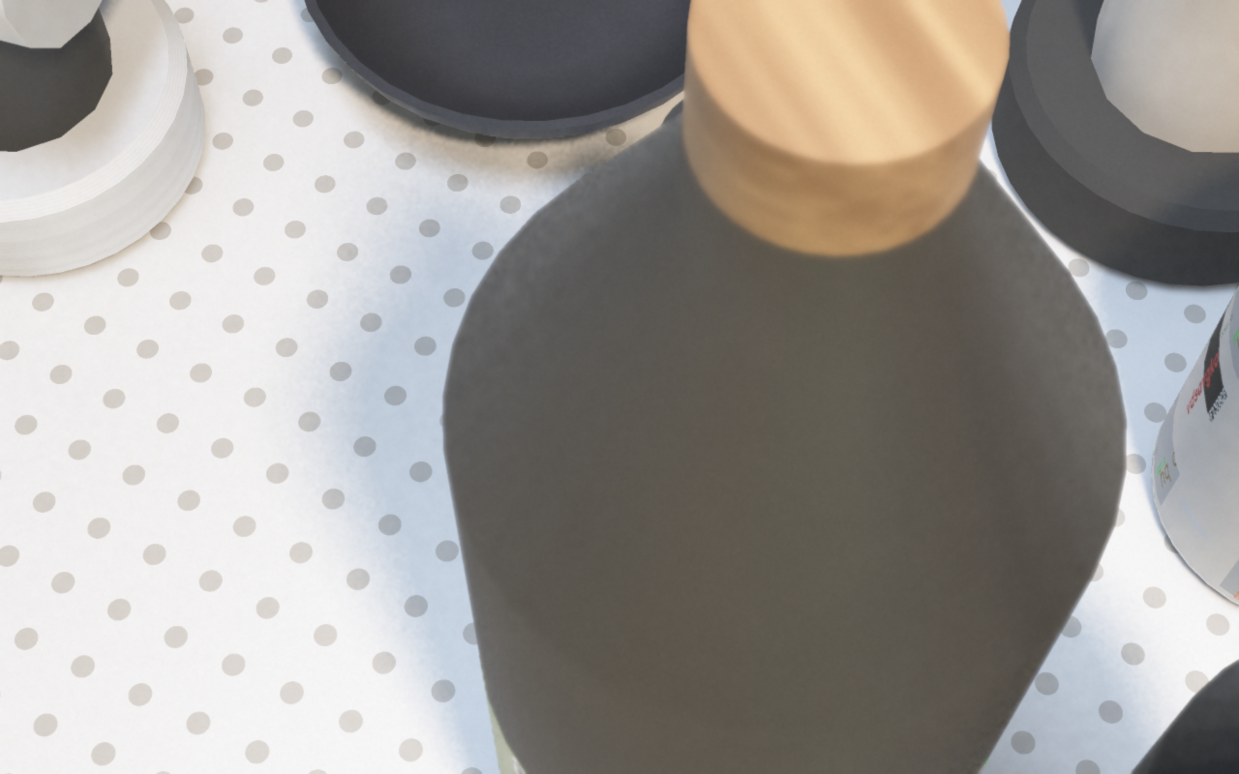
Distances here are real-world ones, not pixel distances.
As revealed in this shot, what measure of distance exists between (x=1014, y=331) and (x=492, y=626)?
0.085 meters

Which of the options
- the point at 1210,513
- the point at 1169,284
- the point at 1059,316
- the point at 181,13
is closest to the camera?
the point at 1059,316

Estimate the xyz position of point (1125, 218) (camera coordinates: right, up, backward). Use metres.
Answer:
(0.130, 0.044, -0.509)

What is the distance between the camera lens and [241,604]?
489 millimetres

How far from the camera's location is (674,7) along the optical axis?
0.567m

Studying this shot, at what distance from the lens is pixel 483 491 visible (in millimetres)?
242

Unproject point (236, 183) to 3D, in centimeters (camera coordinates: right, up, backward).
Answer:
(-10.6, 5.6, -54.6)

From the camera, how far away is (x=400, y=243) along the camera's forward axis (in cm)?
53.8

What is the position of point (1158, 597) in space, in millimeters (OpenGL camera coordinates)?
(134, -52, -491)

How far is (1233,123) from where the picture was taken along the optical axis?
1.636ft

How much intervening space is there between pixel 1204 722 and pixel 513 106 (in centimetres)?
32.2

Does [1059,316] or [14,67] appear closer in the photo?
[1059,316]

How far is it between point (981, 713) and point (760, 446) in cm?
6.1

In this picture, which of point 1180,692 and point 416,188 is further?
point 416,188

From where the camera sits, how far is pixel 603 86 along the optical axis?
55.5cm

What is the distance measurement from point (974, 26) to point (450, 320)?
35.1cm

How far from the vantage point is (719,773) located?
250 millimetres

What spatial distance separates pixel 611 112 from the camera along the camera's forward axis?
51.9 centimetres

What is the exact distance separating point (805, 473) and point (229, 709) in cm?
29.7

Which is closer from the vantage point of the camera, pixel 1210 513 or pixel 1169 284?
pixel 1210 513

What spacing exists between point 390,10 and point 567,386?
1.187ft

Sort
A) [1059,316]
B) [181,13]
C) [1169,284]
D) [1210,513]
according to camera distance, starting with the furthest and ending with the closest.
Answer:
1. [181,13]
2. [1169,284]
3. [1210,513]
4. [1059,316]

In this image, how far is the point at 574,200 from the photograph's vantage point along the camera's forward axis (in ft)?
0.788
